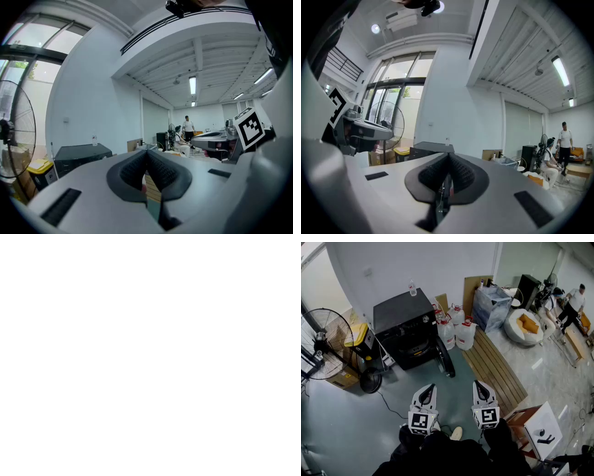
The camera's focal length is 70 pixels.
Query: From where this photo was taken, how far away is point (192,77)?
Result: About 1.56 meters.
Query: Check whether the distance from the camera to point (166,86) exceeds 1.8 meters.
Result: Yes.
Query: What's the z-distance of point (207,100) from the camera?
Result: About 3.78 meters.
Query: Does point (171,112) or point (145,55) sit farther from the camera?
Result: Point (171,112).
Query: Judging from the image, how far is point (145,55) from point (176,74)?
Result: About 1.30 meters.
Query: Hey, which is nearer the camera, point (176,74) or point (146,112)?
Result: Point (176,74).
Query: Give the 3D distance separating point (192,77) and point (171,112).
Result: About 3.84 meters.
